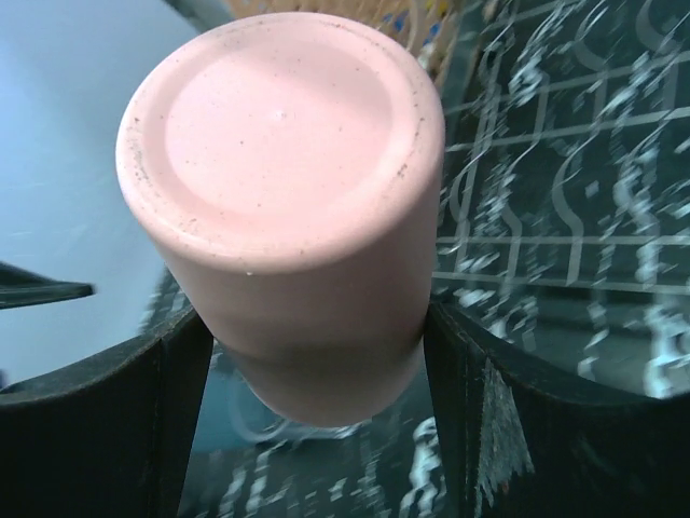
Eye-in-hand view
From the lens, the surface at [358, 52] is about 8 cm away.
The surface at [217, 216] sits 7 cm from the camera.
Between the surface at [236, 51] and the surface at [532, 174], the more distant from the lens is the surface at [532, 174].
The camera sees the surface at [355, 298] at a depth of 8 cm.
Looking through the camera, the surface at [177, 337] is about 11 cm away.
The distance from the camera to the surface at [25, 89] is 61 cm.
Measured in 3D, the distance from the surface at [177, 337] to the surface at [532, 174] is 32 cm.
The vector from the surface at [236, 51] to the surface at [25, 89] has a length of 72 cm.
